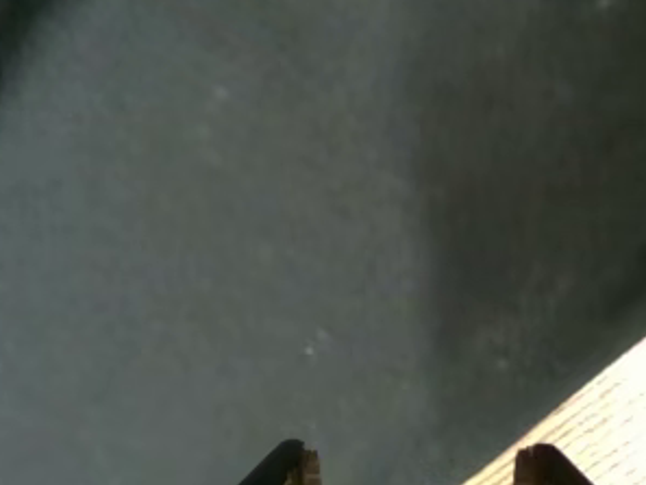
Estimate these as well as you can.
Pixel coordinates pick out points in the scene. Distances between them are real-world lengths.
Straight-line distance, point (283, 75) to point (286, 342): 6.5 centimetres.
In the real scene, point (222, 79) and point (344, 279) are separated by 4.9 centimetres, point to point.
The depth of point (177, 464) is 20.4 centimetres.
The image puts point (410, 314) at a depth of 15.4 centimetres.
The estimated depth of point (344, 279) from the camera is 15.5 centimetres.
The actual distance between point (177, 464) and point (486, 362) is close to 9.7 centimetres.
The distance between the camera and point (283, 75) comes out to 13.6 centimetres.
